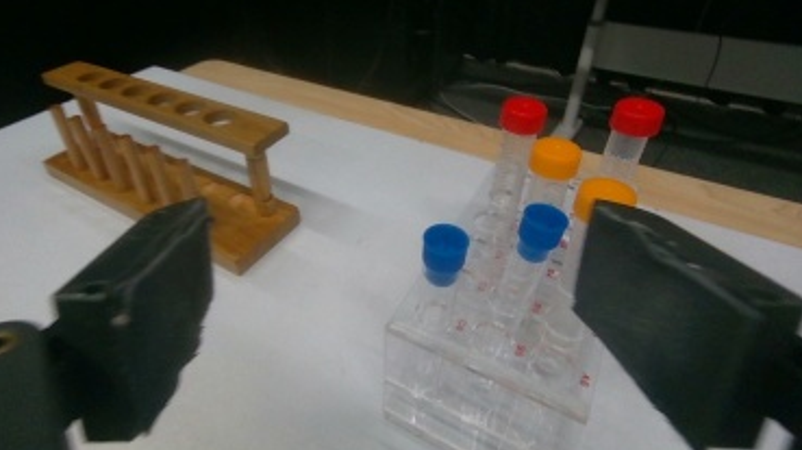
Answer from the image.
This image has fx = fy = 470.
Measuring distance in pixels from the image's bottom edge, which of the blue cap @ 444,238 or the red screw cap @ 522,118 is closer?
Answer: the blue cap
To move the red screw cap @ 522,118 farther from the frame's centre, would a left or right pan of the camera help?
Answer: left
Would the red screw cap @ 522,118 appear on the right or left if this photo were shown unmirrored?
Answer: right
